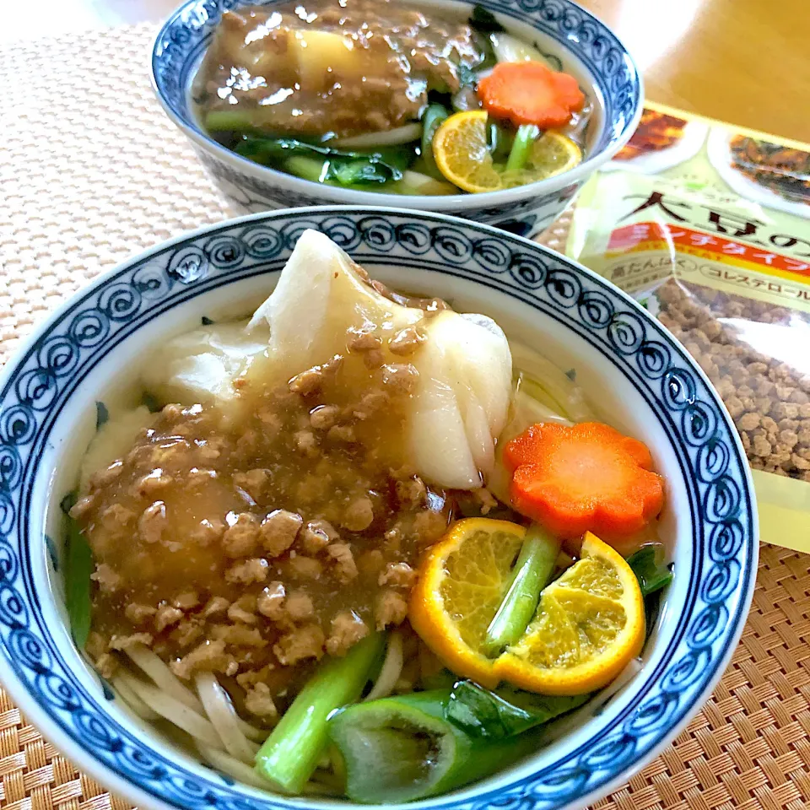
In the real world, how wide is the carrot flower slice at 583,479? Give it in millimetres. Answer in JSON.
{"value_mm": 41}
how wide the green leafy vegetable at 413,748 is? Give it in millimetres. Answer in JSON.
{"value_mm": 24}
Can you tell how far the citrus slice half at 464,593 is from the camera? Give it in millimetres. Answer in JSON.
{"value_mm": 273}
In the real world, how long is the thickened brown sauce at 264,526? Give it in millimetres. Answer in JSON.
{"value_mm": 108}
